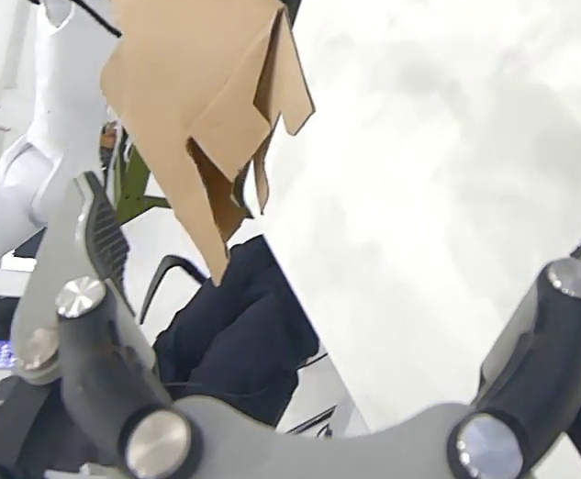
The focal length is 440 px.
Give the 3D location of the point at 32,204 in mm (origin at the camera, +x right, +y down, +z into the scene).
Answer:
(-316, -44, 558)

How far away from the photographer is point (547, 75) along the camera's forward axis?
0.303m

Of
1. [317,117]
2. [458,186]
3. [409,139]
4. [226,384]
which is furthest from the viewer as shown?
[226,384]

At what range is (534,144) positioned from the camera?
1.038 ft

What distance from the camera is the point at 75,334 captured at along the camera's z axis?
0.264 feet

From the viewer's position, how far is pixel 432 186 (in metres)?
0.417

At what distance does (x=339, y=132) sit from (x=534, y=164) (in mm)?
303

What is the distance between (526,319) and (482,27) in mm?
379

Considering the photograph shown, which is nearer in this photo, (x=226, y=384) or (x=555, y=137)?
(x=555, y=137)

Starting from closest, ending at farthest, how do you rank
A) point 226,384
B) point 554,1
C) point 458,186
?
point 554,1 → point 458,186 → point 226,384

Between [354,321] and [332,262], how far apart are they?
8.3cm

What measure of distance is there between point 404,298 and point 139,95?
316 millimetres

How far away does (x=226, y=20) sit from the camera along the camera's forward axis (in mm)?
201

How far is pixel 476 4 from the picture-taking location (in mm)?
365

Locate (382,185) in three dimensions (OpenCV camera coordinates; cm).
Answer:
(10.0, -6.0, 49.0)

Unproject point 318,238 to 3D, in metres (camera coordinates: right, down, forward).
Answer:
(0.033, -0.003, 0.606)

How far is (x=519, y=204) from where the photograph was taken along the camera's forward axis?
33.0cm

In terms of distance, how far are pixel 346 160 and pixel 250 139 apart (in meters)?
0.360

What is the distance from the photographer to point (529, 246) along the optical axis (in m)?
0.323

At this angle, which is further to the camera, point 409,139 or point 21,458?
point 409,139

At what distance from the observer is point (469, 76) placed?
1.229 ft

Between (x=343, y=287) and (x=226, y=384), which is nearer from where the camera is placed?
(x=343, y=287)

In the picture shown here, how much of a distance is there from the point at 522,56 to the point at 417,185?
165 millimetres
